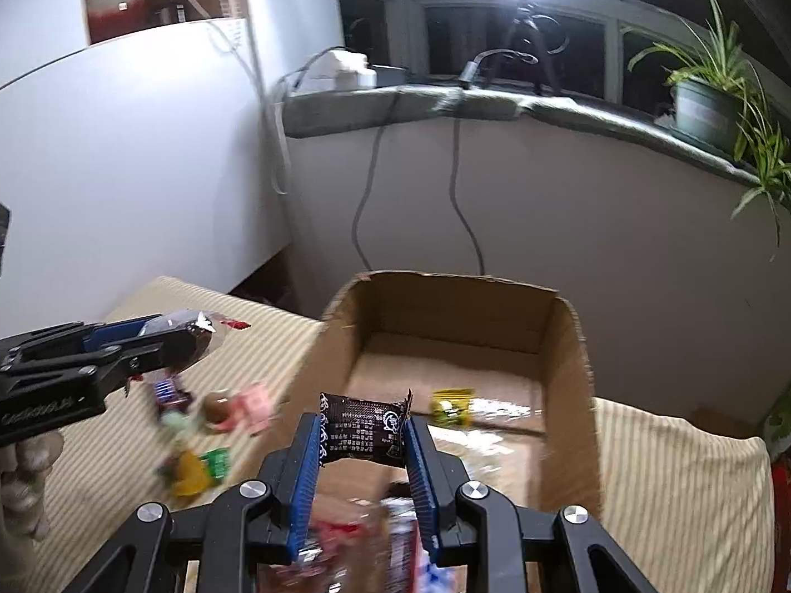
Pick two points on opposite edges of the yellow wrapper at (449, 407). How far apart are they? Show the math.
Actual size: about 3.0 cm
Endpoints: (429, 407), (471, 407)
Size in pixels = 471 - 429 = 42 px
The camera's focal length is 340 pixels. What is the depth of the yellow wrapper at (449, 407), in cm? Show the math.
Depth = focal length * actual size / size in pixels = 340 * 3.0 / 42 = 24.3 cm
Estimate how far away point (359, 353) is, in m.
0.284
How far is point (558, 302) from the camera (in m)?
0.225
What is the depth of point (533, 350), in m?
0.261
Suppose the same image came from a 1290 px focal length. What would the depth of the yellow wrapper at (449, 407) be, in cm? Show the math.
Depth = focal length * actual size / size in pixels = 1290 * 3.0 / 42 = 92.1 cm
